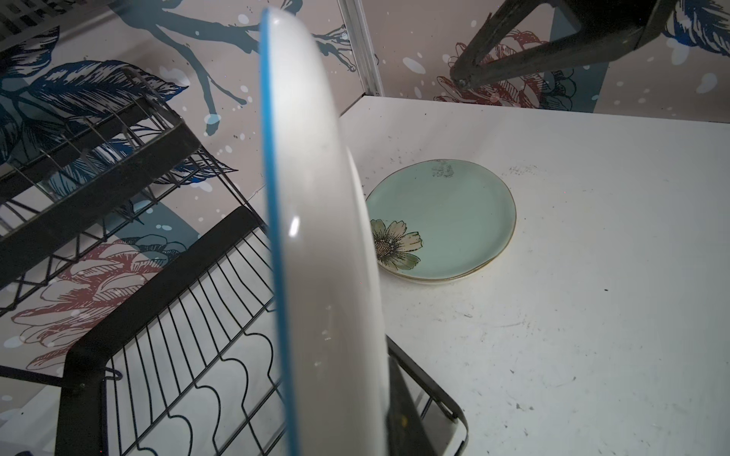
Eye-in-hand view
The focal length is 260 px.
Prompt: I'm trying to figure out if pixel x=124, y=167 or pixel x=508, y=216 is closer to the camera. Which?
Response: pixel x=124, y=167

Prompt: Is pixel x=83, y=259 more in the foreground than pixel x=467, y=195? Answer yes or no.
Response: no

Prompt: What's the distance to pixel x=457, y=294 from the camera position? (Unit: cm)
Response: approx. 29.6 centimetres

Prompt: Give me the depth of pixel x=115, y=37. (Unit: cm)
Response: approx. 38.3 centimetres

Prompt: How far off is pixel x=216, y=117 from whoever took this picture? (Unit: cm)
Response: approx. 50.9 centimetres

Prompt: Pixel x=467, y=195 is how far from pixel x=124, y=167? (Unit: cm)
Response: approx. 35.5 centimetres

